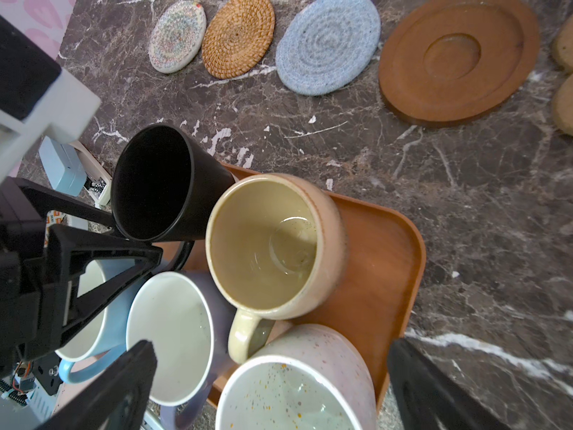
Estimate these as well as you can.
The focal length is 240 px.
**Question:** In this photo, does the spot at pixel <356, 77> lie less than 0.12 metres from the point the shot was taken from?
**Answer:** No.

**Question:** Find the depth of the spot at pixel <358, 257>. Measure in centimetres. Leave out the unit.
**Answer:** 22

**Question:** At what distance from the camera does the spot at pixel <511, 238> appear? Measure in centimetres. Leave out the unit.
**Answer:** 19

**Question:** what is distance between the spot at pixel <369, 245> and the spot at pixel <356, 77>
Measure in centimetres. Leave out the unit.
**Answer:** 16

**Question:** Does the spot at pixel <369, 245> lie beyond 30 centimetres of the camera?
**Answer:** No.

